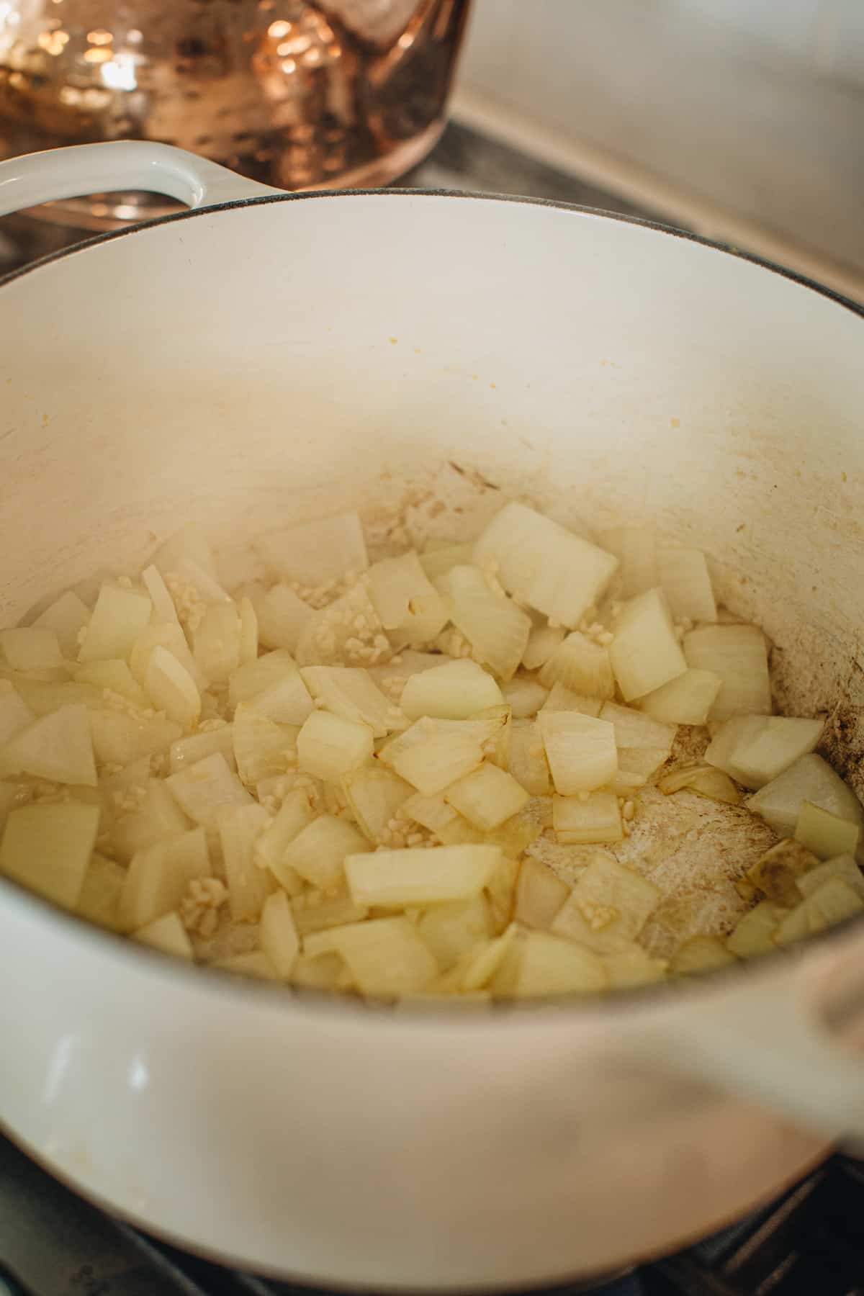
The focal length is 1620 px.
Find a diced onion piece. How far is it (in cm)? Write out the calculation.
Position in the image: (420, 875)
Edges: (348, 881), (495, 866)
Size in pixels = √((495 − 348)² + (881 − 866)²) = 148 px
True size ≈ 3.1 cm
Distance from the camera = focal length × true size ÷ size in pixels = 1620 × 3.1 ÷ 148 = 33.9 cm
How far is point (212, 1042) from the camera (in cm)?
25.0
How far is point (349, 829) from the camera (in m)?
0.37
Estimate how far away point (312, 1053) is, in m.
0.25
